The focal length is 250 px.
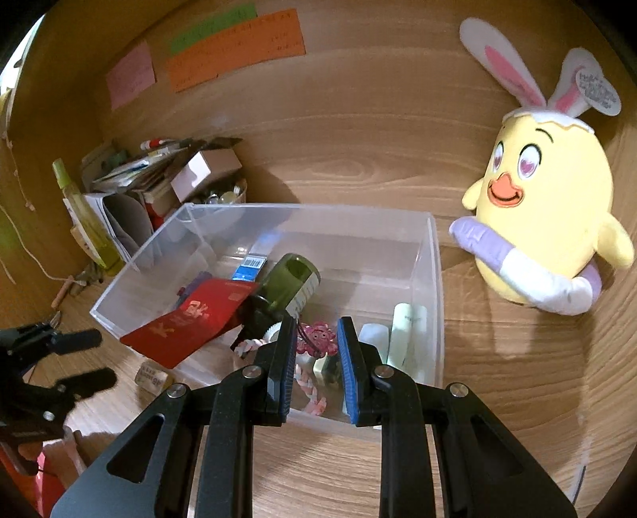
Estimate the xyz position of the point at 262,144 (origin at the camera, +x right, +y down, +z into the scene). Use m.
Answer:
(-0.069, -0.158, 0.291)

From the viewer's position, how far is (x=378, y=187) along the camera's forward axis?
0.291 meters

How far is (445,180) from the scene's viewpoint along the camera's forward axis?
25.4cm

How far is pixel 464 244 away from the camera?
6.79 inches

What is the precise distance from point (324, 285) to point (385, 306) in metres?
0.063

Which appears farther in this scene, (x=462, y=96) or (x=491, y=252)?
(x=462, y=96)

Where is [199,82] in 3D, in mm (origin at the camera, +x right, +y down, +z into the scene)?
(-155, -247, 238)

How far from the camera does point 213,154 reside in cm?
26.8

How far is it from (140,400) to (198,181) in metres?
0.253

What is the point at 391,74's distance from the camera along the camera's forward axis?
0.622ft

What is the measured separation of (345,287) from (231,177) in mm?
216

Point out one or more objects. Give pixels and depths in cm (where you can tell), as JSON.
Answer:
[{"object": "red envelope", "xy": [191, 323], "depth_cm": 15.7}, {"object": "pink charm", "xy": [319, 339]}, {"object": "yellow chick plush", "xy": [546, 223]}, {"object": "clear plastic bin", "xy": [436, 279]}, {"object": "yellow-green spray bottle", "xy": [86, 223]}, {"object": "small labelled block", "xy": [151, 377], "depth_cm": 18.1}]

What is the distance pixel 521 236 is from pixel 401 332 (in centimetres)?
11.7

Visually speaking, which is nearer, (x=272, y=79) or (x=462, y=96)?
(x=462, y=96)

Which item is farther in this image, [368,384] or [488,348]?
[488,348]

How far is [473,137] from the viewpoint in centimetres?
20.4

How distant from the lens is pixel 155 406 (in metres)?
0.054

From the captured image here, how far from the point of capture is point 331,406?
0.152 metres
